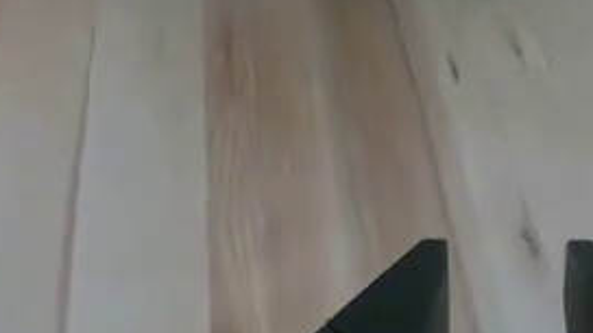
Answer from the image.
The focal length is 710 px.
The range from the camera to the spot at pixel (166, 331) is twenty-three centimetres.
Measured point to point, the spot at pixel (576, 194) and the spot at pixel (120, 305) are fifteen centimetres apart.
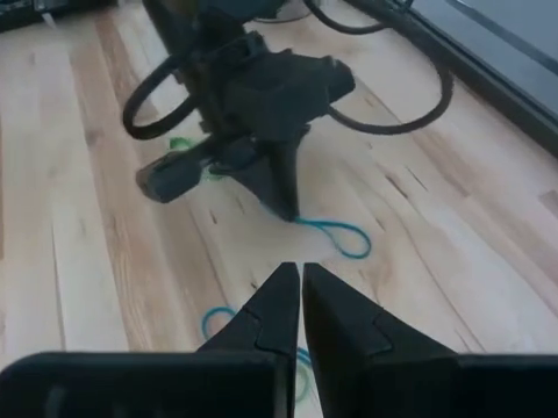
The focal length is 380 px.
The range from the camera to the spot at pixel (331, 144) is thirty-eight centimetres.
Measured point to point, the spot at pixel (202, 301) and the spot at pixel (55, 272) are thirteen centimetres apart.
